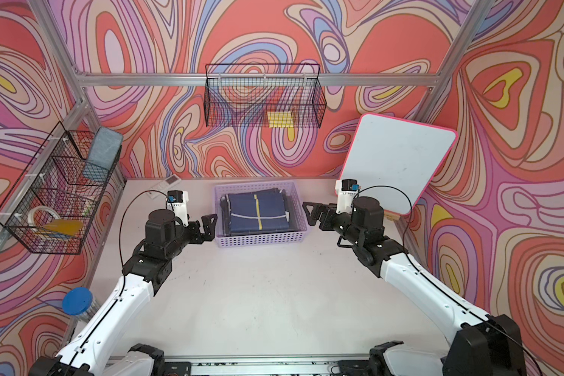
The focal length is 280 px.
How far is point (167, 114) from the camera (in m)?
1.03
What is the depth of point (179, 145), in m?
1.14
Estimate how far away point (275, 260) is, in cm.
98.4
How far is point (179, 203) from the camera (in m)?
0.68
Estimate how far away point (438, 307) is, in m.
0.47
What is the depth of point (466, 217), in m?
0.82
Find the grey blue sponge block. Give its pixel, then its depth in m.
(106, 144), 0.822 m
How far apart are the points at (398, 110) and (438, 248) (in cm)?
51.1
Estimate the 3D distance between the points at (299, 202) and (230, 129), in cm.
38.9
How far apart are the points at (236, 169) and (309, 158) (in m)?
0.32
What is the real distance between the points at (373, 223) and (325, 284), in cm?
38.2
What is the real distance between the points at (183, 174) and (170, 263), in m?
0.69
